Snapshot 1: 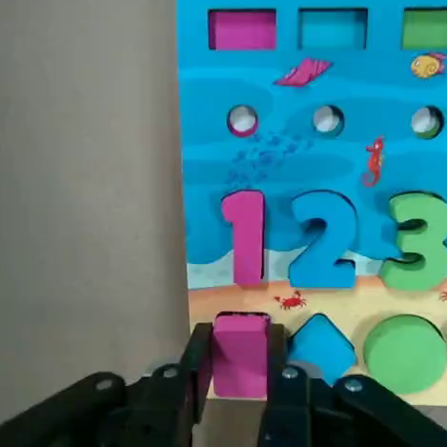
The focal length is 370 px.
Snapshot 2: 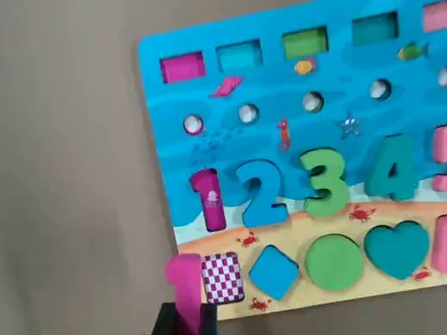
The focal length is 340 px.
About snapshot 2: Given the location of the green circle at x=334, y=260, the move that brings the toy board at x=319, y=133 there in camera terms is 1.2 centimeters to the right, 7.5 centimeters down and 0.8 centimeters forward.
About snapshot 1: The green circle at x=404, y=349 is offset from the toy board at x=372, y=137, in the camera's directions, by 1.8 centimeters to the right, 8.6 centimeters down and 1.4 centimeters forward.
